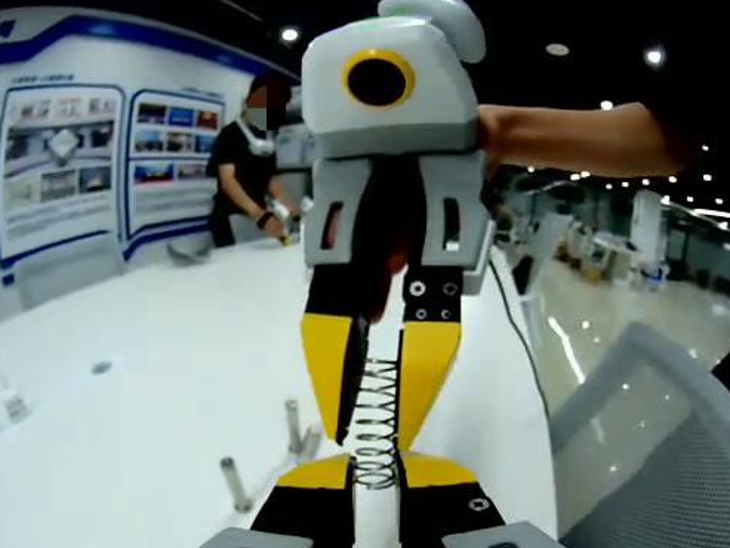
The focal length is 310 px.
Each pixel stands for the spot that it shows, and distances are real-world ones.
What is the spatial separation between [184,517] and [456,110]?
0.317 metres

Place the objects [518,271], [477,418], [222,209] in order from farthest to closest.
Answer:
[222,209] > [518,271] > [477,418]

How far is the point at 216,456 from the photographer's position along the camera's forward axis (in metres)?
0.235

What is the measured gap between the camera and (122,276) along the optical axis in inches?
32.83

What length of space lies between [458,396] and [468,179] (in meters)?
0.307

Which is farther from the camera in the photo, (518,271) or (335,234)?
(518,271)

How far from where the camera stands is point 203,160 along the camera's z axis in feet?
7.469

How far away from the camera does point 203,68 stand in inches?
77.55

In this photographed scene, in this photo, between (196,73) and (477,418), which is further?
(196,73)

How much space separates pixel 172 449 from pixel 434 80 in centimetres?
35.1

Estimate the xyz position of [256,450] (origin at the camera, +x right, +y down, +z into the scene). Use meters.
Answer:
(-0.104, 0.166, 0.252)

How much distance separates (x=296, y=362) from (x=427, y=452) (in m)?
0.227

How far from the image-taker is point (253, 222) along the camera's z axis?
1534mm

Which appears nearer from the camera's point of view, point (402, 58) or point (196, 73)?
point (402, 58)

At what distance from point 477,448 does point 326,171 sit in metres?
0.286

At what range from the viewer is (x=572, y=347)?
81.51 inches

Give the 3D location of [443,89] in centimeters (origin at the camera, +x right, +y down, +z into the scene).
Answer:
(3.0, -7.4, 10.7)

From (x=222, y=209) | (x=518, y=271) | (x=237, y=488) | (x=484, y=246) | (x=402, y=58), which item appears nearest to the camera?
(x=402, y=58)

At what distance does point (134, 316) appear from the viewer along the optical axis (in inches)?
20.88

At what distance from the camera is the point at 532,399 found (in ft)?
1.129

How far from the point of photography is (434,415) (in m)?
0.321

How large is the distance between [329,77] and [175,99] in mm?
2598

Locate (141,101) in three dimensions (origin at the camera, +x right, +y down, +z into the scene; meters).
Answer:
(-1.563, -1.281, 1.559)
